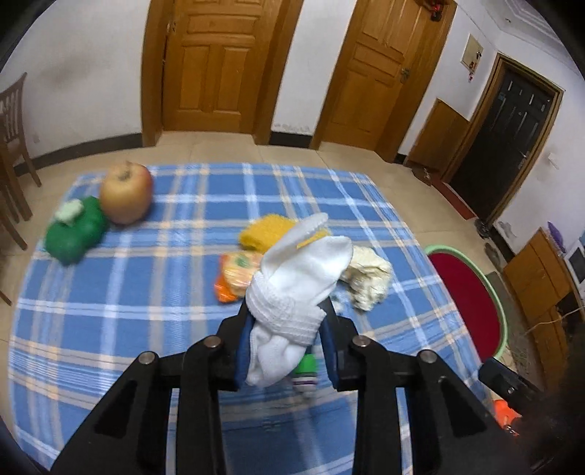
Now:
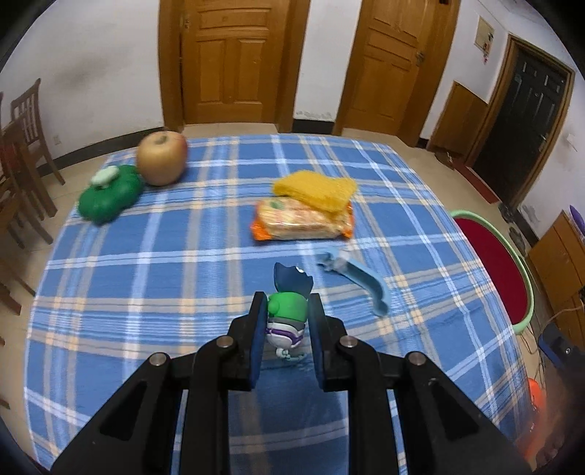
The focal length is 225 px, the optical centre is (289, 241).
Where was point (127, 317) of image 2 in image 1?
[100, 373]
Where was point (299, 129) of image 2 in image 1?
[276, 141]
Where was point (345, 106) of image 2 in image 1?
[324, 119]
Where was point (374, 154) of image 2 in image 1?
[351, 186]
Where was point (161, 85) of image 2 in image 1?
[142, 90]
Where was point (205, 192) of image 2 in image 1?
[170, 235]
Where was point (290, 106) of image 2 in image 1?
[268, 118]
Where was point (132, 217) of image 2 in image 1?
[97, 261]
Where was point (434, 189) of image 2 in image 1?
[410, 206]
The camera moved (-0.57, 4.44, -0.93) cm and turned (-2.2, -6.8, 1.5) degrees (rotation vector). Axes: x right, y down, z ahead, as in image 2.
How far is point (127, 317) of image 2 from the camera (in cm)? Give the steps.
In image 1: (100, 373)
Lens distortion: too large to triangulate
Depth by eye ≈ 13.7 cm
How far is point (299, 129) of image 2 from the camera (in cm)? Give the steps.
In image 1: (276, 141)
Lens distortion: too large to triangulate
Depth by eye ≈ 164.2 cm
